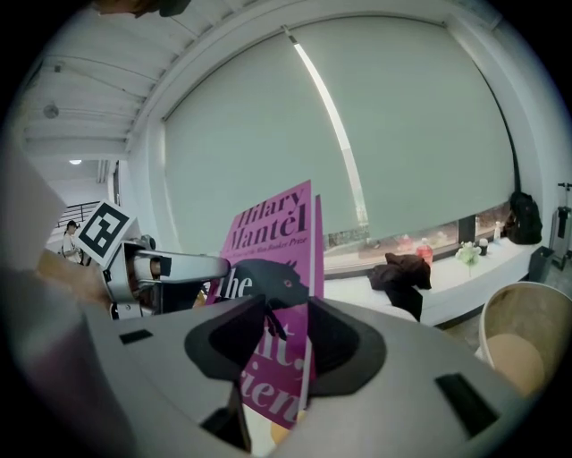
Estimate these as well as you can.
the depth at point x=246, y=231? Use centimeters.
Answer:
About 16.5cm.
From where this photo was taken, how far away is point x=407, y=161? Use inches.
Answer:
About 20.8in.
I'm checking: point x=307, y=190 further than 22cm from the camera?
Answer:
No.
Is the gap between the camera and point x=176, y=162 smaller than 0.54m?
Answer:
No.
